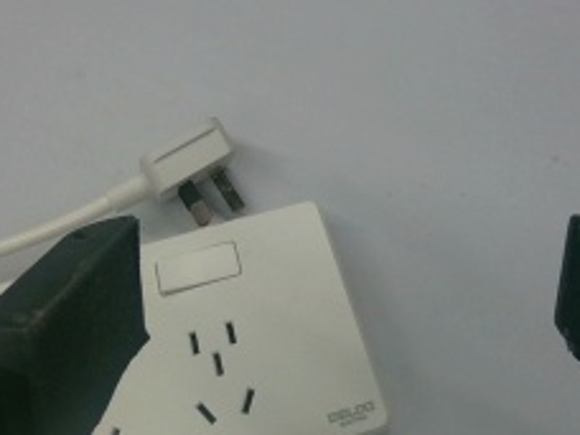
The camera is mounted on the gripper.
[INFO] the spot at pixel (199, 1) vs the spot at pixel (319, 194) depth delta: 0.060 m
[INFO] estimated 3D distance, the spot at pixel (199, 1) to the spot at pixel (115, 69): 0.060 m
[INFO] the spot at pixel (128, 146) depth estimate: 0.255 m
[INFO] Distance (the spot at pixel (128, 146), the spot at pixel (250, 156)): 0.057 m
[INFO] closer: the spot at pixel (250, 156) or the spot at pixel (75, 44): The spot at pixel (250, 156)
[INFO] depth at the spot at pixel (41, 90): 0.275 m
